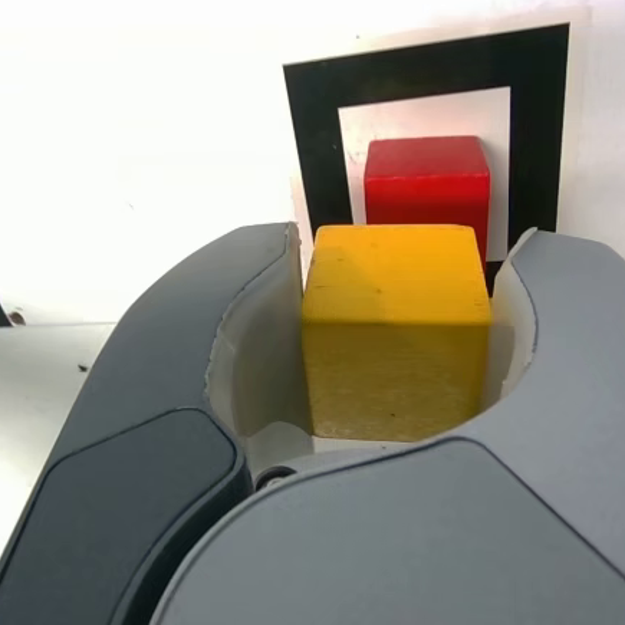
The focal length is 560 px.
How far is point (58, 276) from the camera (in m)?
0.274
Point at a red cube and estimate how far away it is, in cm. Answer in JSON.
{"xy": [434, 178], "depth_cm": 17.6}
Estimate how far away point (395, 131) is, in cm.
21.1
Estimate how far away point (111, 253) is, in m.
0.261
